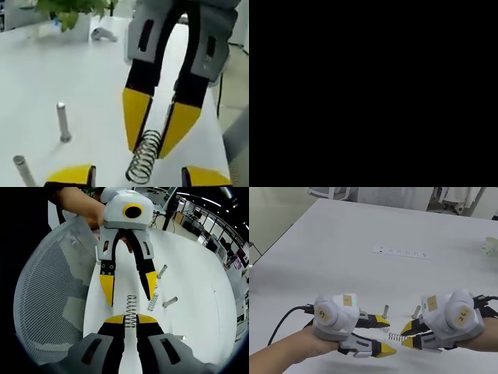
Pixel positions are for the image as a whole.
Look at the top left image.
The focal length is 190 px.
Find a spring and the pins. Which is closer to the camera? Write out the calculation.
Spring: at (145, 157), depth ≈ 12.8 cm
Pins: at (63, 123), depth ≈ 22.8 cm
Compare the depths: 12.8 < 22.8
Answer: spring
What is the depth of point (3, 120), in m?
0.251
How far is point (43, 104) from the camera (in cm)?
31.6
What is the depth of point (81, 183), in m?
0.082
